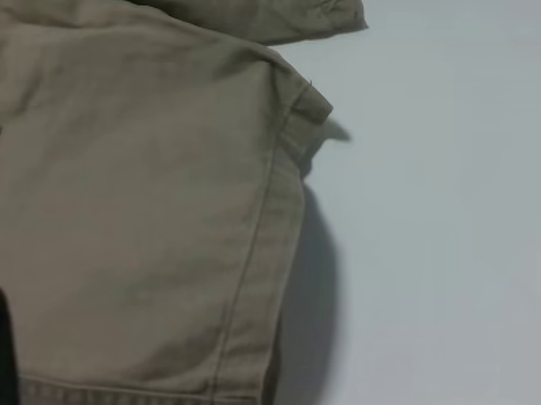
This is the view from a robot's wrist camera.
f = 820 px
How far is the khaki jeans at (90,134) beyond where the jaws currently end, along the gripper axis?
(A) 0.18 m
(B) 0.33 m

B

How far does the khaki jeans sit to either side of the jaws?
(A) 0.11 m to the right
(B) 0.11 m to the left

B

